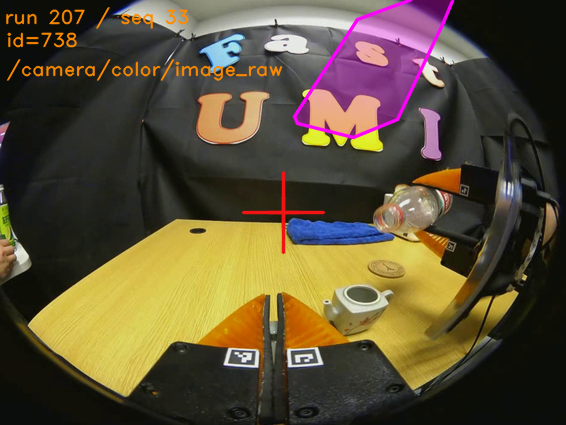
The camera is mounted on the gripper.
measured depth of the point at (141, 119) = 60.4 centimetres
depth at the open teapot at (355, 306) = 17.6 centimetres
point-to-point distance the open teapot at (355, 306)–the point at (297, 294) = 12.6 centimetres
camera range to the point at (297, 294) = 28.5 centimetres
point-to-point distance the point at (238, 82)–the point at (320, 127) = 43.0 centimetres
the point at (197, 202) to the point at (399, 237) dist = 78.2 centimetres
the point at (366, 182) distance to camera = 71.8 centimetres
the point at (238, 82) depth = 66.1 centimetres
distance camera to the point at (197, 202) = 73.4 centimetres
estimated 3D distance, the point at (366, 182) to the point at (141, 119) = 102.0 centimetres
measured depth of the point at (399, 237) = 60.1 centimetres
